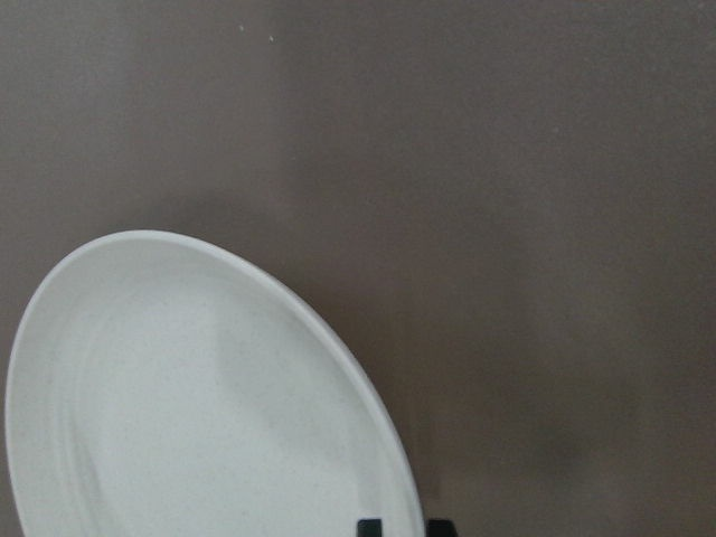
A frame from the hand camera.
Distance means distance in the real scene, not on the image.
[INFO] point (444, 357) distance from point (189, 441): 0.117 meters
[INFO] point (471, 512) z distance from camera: 0.174 meters
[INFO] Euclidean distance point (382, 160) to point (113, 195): 0.128 meters
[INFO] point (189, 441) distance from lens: 0.217 meters
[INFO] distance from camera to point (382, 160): 0.179 meters
